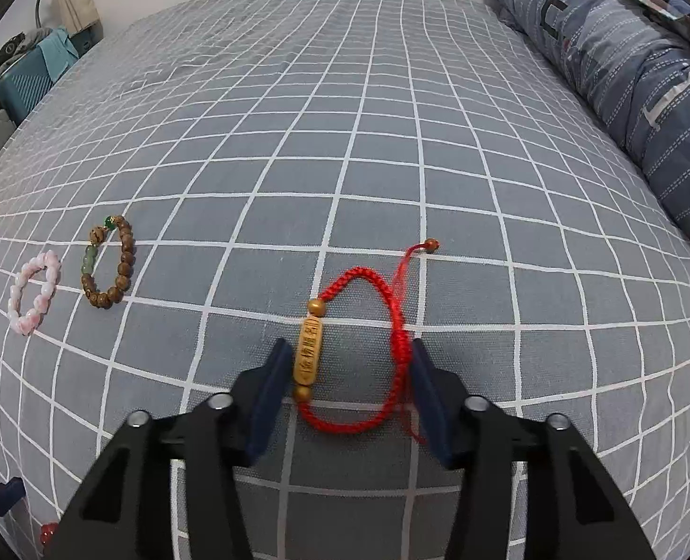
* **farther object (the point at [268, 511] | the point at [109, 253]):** point at [109, 253]
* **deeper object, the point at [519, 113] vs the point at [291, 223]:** point at [519, 113]
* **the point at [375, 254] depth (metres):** 0.143
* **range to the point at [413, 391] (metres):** 0.108
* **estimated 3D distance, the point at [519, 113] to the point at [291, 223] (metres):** 0.291
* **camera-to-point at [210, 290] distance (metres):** 0.131
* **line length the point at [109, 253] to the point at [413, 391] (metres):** 0.191
